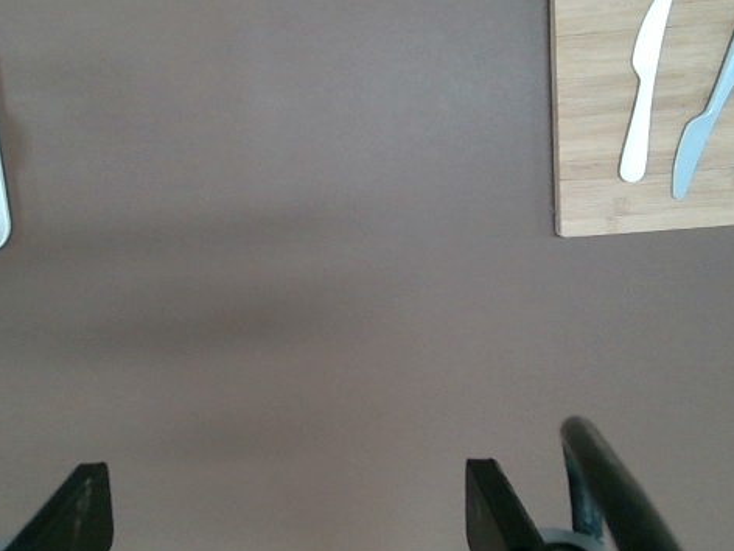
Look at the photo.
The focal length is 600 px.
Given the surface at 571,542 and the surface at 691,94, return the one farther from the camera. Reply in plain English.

For the surface at 571,542 versus the surface at 691,94, the deeper object is the surface at 691,94.

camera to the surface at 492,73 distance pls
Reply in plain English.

The surface at 492,73 sits 0.57 m from the camera.

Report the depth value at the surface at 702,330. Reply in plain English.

The camera is separated from the surface at 702,330 by 0.63 m.

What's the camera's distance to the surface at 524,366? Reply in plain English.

From the viewpoint of this photo, the surface at 524,366 is 0.63 m away.

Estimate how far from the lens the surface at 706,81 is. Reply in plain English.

The z-distance from the camera to the surface at 706,81 is 0.56 m.

